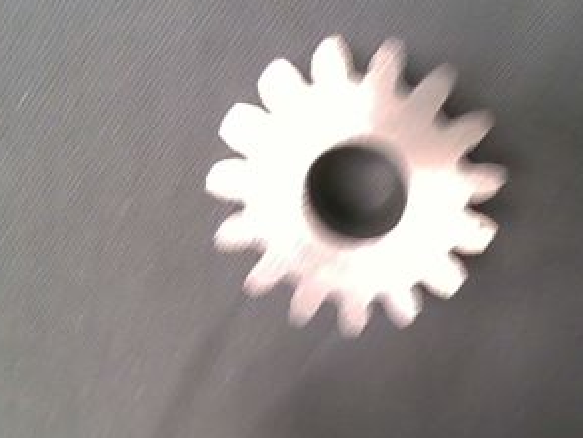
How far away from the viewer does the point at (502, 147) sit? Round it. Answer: Approximately 13 centimetres.
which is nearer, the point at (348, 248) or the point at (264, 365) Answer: The point at (348, 248), I think.
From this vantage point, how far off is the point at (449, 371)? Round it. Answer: Roughly 14 centimetres from the viewpoint.
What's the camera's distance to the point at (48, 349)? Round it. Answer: Depth: 15 centimetres.
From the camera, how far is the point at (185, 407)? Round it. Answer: About 15 centimetres.
